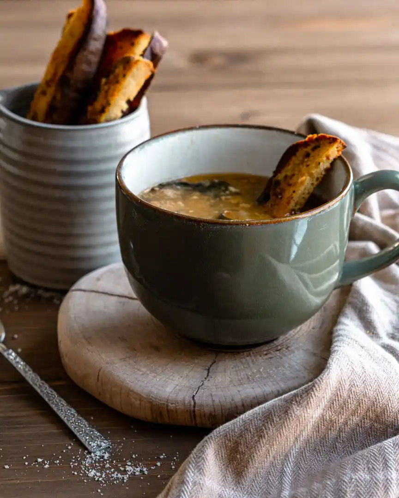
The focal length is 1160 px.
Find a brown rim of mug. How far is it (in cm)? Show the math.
Location: (230, 222)
Endpoints: (116, 175), (347, 192)
Apparent span = √((347 − 116)² + (192 − 175)²) = 232 px
True span ≈ 10.7 cm
Distance = focal length × true span / apparent span = 1160 × 10.7 / 232 = 53.5 cm
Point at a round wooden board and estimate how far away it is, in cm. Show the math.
Location: (175, 361)
Endpoints: (60, 341), (317, 375)
Apparent span = √((317 − 60)² + (375 − 341)²) = 259 px
True span ≈ 12.8 cm
Distance = focal length × true span / apparent span = 1160 × 12.8 / 259 = 57.3 cm
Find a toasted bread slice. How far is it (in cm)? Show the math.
Location: (299, 174)
Endpoints: (267, 213), (331, 135)
Apparent span = √((331 − 267)² + (213 − 135)²) = 101 px
True span ≈ 5.0 cm
Distance = focal length × true span / apparent span = 1160 × 5.0 / 101 = 57.4 cm
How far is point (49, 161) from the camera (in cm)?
62.7
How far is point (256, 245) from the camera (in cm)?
52.8
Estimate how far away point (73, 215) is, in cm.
64.5
